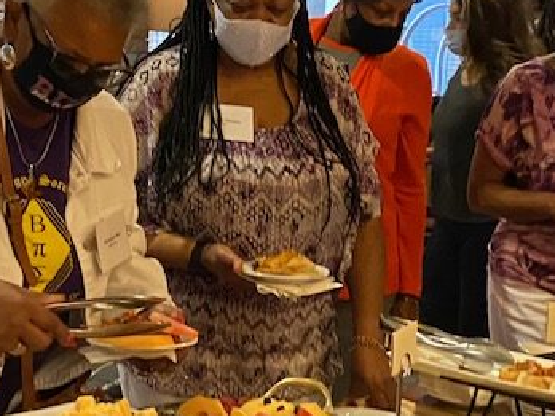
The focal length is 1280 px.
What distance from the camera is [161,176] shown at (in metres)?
2.00

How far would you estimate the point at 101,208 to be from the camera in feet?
5.72

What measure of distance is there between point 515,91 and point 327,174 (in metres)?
0.58

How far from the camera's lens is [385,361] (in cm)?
208

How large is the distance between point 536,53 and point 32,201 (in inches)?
109

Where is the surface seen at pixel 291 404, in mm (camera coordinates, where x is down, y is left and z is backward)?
(252, -17, -1657)

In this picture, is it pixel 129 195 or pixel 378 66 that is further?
pixel 378 66

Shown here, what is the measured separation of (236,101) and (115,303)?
584mm

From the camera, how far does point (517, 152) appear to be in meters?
2.45

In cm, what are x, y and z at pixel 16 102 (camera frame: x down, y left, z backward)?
(-14, 34, -166)

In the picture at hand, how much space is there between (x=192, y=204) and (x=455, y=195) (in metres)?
2.19

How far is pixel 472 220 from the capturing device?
161 inches

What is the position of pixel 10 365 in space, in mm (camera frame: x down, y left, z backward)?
(207, 352, -1690)

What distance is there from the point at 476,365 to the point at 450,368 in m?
0.05

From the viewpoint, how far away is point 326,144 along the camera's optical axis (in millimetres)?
2069

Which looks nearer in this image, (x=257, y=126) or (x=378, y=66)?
(x=257, y=126)

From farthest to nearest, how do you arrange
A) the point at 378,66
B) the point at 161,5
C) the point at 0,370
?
the point at 161,5
the point at 378,66
the point at 0,370

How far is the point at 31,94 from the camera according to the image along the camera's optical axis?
5.36ft

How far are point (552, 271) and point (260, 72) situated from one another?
2.33 ft

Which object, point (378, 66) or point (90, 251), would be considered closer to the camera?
point (90, 251)

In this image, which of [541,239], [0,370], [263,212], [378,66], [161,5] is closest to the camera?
[0,370]

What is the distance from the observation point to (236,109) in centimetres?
202

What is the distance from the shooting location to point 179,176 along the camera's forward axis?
1986mm
